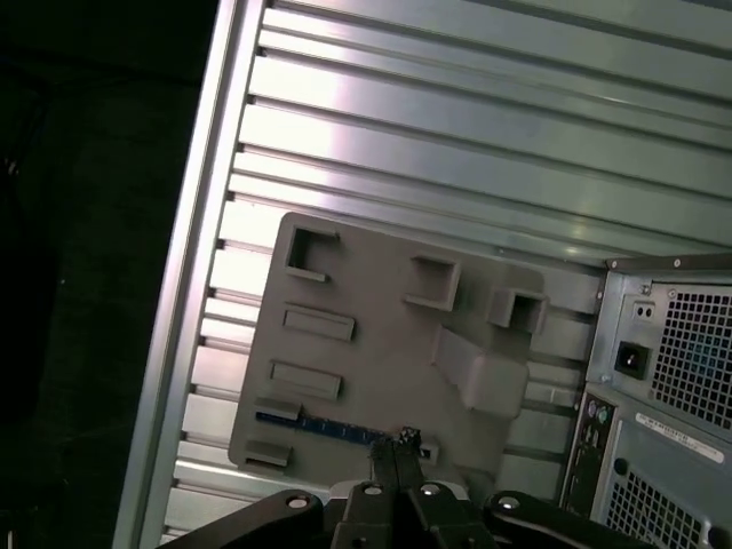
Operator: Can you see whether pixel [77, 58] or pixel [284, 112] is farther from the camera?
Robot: Pixel [77, 58]
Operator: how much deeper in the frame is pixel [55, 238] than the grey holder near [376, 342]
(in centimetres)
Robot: 78.6 centimetres
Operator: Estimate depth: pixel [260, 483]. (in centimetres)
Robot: 36.8 centimetres
